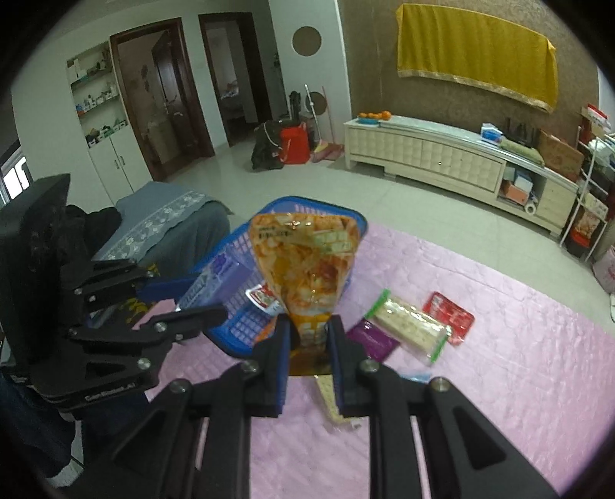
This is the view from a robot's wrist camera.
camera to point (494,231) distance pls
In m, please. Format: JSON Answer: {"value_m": 1.020}
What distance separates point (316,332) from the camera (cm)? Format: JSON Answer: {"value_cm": 11.1}
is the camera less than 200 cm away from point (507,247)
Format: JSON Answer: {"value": true}
